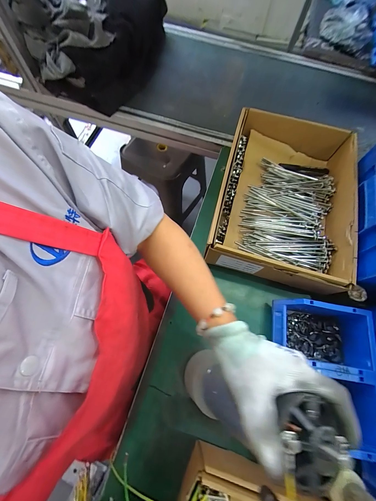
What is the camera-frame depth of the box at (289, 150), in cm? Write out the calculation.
Edge pixels: (315, 122), (276, 282)
Real span parallel to the image plane ≈ 36.0 cm
Apparent span = sqrt((315 - 276)^2 + (282 - 122)^2) = 165 px
Focal length ≈ 220 px
Distance = focal length * real span / apparent span = 220 * 36.0 / 165 = 48.0 cm
